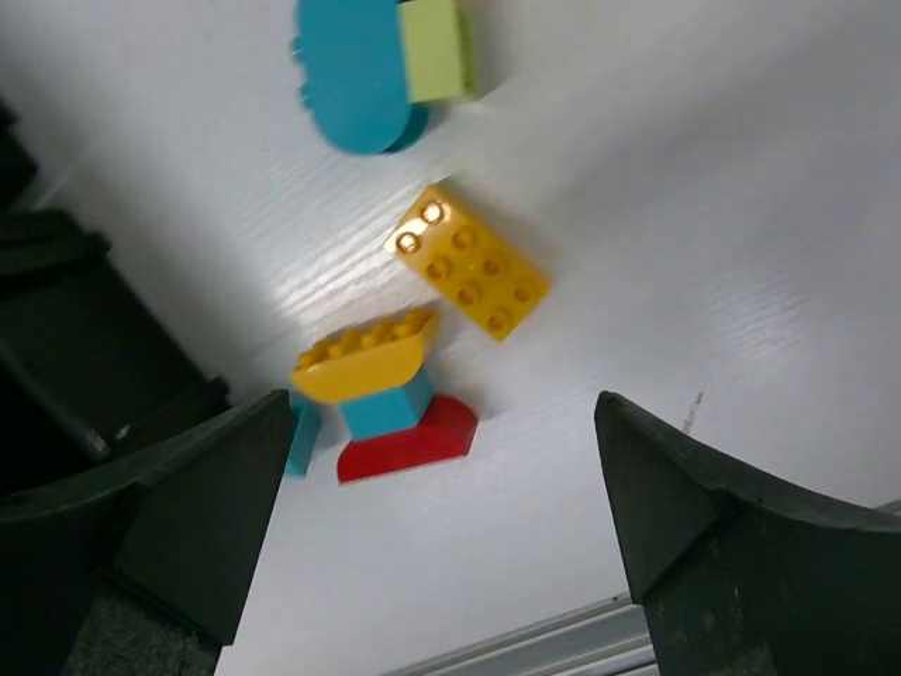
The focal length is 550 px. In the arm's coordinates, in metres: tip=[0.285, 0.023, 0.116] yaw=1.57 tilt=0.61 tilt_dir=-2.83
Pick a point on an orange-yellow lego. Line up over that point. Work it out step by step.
Orange-yellow lego: at (483, 275)
Where the gripper would land: (490, 324)
Error right in the picture ≈ -0.004 m
Error up in the picture ≈ 0.020 m
Picture right, in the arm's axes = (cos(yaw), sin(yaw)) = (cos(1.57), sin(1.57)) = (0.001, 1.000)
Picture up, in the arm's axes = (-sin(yaw), cos(yaw)) = (-1.000, 0.001)
Move = error right × picture right + error up × picture up = -0.004 × (0.001, 1.000) + 0.020 × (-1.000, 0.001) = (-0.020, -0.004) m
New position = tip + move = (0.285, 0.023) + (-0.020, -0.004) = (0.265, 0.019) m
Distance to move = √((-0.020)² + (-0.004)²) = 0.02040 m
Lined up to begin with (within 0.02 m)? 0.02040 ≥ 0.02, so no
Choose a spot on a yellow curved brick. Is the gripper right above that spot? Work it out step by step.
Yellow curved brick: at (368, 359)
Where the gripper would land: (490, 324)
Error right in the picture ≈ -0.049 m
Error up in the picture ≈ -0.016 m
Picture right, in the arm's axes = (cos(yaw), sin(yaw)) = (cos(1.57), sin(1.57)) = (0.001, 1.000)
Picture up, in the arm's axes = (-sin(yaw), cos(yaw)) = (-1.000, 0.001)
Move = error right × picture right + error up × picture up = -0.049 × (0.001, 1.000) + (-0.016) × (-1.000, 0.001) = (0.016, -0.049) m
New position = tip + move = (0.285, 0.023) + (0.016, -0.049) = (0.301, -0.026) m
Distance to move = √(0.016² + (-0.049)²) = 0.052 m
Lined up (within 0.02 m)? 0.052 ≥ 0.02, so no
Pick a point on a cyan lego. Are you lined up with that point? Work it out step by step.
Cyan lego: at (396, 409)
Where the gripper would land: (490, 324)
Error right in the picture ≈ -0.038 m
Error up in the picture ≈ -0.037 m
Picture right, in the arm's axes = (cos(yaw), sin(yaw)) = (cos(1.57), sin(1.57)) = (0.001, 1.000)
Picture up, in the arm's axes = (-sin(yaw), cos(yaw)) = (-1.000, 0.001)
Move = error right × picture right + error up × picture up = -0.038 × (0.001, 1.000) + (-0.037) × (-1.000, 0.001) = (0.037, -0.038) m
New position = tip + move = (0.285, 0.023) + (0.037, -0.038) = (0.322, -0.015) m
Distance to move = √(0.037² + (-0.038)²) = 0.053 m
Lined up (within 0.02 m)? 0.053 ≥ 0.02, so no
